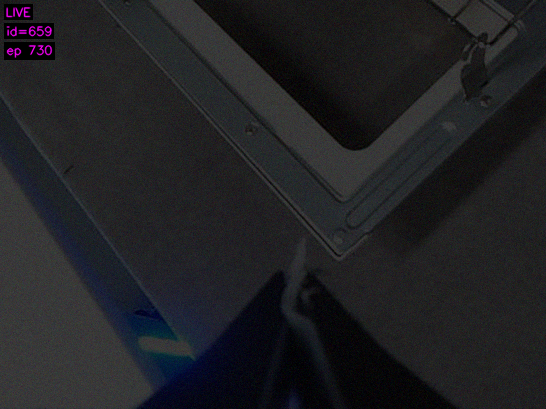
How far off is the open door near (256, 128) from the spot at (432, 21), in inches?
4.9 inches

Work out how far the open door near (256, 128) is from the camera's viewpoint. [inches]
14.0 inches

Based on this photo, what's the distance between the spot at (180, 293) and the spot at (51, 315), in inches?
3.5 inches

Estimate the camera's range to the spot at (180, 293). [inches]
15.7 inches

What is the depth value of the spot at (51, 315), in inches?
16.7 inches

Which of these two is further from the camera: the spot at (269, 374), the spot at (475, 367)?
the spot at (475, 367)

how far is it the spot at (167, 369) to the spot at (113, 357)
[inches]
1.4 inches

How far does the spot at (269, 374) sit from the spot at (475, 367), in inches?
10.8 inches

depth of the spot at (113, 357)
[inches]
16.0 inches

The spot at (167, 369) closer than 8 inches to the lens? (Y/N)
N

